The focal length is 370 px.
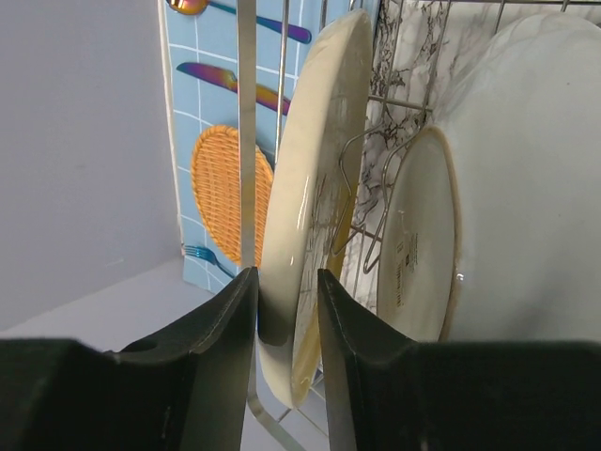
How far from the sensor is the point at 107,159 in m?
0.516

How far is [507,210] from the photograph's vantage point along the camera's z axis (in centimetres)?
10.5

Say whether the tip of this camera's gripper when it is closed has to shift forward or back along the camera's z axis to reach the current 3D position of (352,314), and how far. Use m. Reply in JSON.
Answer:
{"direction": "back", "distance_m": 0.054}

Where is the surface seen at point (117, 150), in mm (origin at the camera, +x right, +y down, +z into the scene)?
(-265, -113, 522)

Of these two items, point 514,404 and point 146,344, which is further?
point 146,344

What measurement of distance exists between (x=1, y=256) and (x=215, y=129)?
32.9 cm

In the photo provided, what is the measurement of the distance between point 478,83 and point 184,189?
0.492 m

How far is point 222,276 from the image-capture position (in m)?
0.572

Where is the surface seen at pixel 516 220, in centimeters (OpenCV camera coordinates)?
(6.0, -0.3, 10.2)

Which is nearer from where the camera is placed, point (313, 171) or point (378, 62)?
point (313, 171)

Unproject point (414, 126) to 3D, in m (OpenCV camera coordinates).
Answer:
(0.085, -0.079, 0.278)

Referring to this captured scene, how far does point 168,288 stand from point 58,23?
0.399 meters

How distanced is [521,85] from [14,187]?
0.536 metres

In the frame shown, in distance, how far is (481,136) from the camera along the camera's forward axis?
0.123 metres

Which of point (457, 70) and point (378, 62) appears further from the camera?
point (378, 62)

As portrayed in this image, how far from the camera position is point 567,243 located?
9.0 centimetres

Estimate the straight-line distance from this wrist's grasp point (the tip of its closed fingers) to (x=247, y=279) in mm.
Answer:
25

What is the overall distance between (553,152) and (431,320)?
6.9 cm

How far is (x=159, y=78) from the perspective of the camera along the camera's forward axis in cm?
51.6

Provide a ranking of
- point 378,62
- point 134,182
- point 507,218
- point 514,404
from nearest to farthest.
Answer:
point 514,404 → point 507,218 → point 378,62 → point 134,182

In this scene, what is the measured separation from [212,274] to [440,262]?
0.504 metres

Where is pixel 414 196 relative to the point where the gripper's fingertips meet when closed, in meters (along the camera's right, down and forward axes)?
(0.063, -0.036, 0.037)

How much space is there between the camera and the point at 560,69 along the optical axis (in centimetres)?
10.5

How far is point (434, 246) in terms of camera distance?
5.75 inches

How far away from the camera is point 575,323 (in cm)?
8.6

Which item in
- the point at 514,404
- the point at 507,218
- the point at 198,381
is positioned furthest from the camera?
the point at 507,218

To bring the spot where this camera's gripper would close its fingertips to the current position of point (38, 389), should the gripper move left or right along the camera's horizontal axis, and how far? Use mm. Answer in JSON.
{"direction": "left", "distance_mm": 16}
